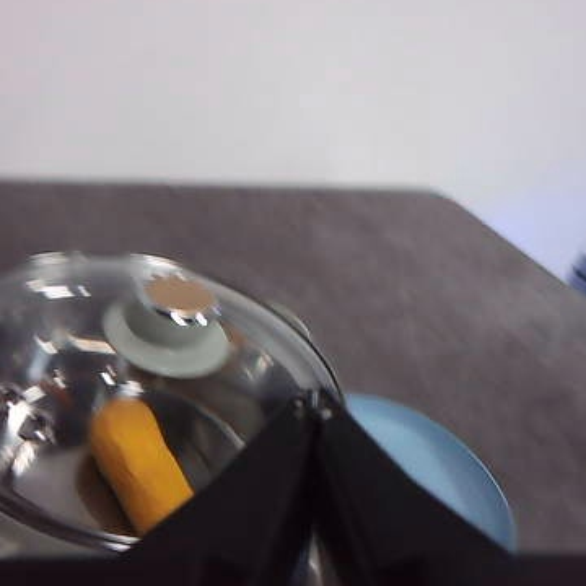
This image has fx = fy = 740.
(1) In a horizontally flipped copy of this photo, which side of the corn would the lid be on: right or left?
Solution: right
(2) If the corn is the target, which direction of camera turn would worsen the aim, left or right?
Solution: right
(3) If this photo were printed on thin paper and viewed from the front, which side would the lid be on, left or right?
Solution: left
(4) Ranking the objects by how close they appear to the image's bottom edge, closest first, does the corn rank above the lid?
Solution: yes
